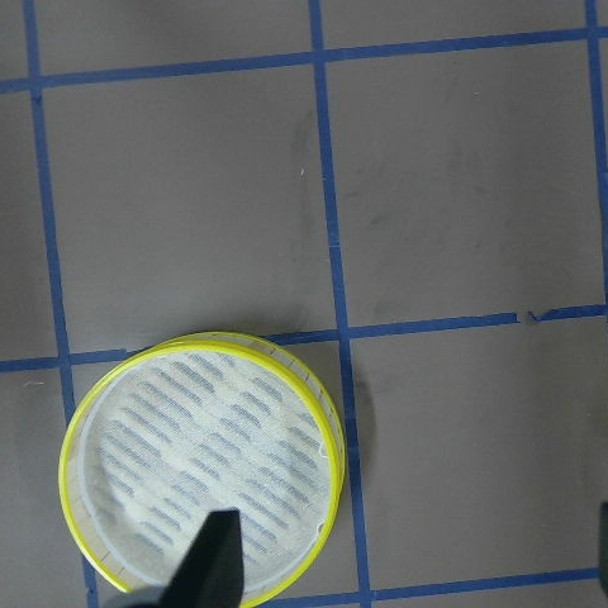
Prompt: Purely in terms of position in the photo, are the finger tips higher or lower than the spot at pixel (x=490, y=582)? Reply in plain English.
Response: In the photo, the finger tips appear higher than the spot at pixel (x=490, y=582).

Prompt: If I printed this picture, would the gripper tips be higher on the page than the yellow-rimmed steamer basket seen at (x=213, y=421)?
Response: No.

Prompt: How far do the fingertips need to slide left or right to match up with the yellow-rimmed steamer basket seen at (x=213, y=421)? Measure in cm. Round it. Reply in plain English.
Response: The lateral move that lines the hand up with the yellow-rimmed steamer basket seen at (x=213, y=421) is 15 cm to the left.

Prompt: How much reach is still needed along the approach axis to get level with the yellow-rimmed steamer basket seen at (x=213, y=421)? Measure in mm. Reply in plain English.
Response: Ignoring sideways offset, the yellow-rimmed steamer basket seen at (x=213, y=421) is ahead of the fingertips along the gripper's axis by 329 mm.

